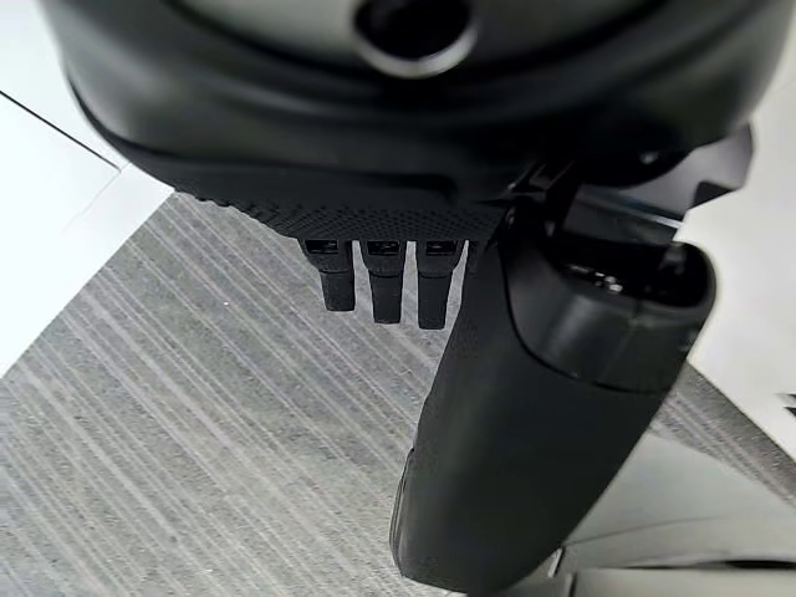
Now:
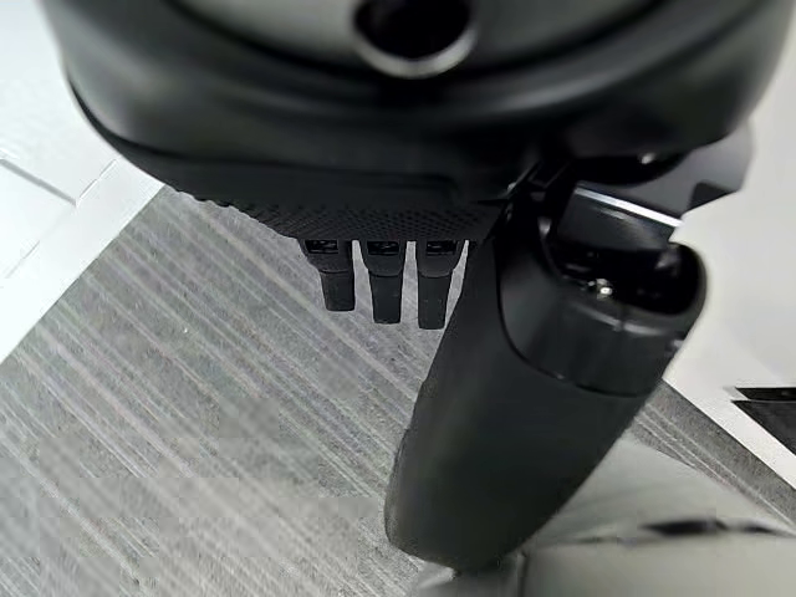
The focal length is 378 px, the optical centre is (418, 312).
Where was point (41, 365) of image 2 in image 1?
[86, 329]
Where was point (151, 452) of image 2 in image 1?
[190, 418]
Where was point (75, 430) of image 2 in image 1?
[118, 394]
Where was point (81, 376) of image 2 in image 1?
[125, 342]
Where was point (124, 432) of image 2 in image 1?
[166, 397]
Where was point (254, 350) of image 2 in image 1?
[292, 326]
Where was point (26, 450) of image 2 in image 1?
[71, 410]
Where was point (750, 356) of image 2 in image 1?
out of view
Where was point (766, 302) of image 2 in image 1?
out of view
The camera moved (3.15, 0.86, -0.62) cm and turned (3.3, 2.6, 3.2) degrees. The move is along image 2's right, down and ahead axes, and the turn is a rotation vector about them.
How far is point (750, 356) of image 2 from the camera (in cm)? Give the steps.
In image 1: out of view, so can't triangulate
Depth ≈ 38.4 cm
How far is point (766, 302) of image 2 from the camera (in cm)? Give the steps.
In image 1: out of view, so can't triangulate
Depth ≈ 31.5 cm
